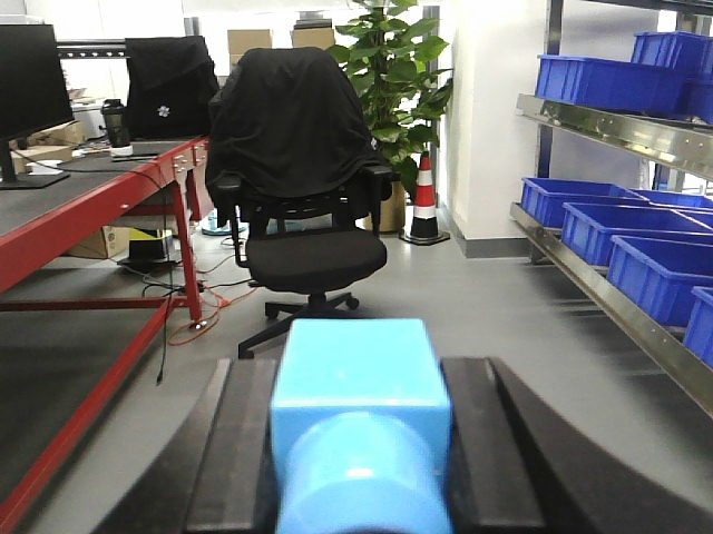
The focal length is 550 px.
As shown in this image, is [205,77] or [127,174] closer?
[127,174]

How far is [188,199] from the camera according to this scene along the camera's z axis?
2.310m

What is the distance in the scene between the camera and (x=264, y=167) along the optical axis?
211.3cm

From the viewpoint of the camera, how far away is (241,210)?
2.120m

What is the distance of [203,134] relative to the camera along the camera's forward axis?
249.4cm

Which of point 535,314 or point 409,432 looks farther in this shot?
point 535,314

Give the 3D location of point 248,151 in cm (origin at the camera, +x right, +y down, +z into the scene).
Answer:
(-40.0, -37.4, 210.2)

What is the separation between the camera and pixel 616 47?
8.087ft

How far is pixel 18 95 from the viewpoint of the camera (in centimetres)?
167.1

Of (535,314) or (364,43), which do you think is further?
(364,43)

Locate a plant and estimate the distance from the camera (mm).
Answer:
(390, 67), 2894 mm

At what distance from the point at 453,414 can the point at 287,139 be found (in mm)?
2128

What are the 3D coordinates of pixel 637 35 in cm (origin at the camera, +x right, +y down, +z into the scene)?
(116.4, -88.9, 230.3)

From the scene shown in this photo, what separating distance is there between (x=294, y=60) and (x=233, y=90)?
10.43 inches

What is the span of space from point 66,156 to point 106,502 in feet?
4.054

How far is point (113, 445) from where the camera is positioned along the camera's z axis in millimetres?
1664

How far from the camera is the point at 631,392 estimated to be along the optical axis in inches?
70.18

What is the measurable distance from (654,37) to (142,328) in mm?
2371
